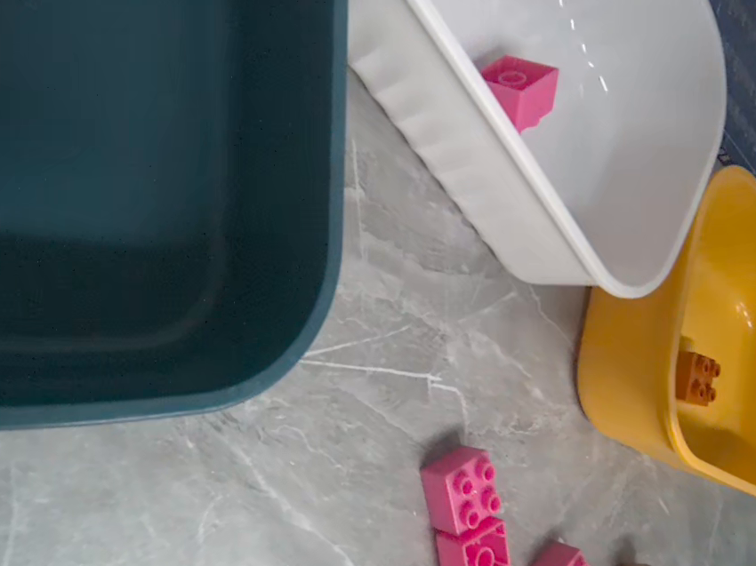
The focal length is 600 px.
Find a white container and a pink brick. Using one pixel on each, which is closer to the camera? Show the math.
White container: at (632, 180), depth ~ 33.8 cm
Pink brick: at (460, 476), depth ~ 29.1 cm
Depths: 29.1 < 33.8
Closer to the camera: pink brick
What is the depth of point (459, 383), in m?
0.317
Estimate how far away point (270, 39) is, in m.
0.208
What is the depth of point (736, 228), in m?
0.389
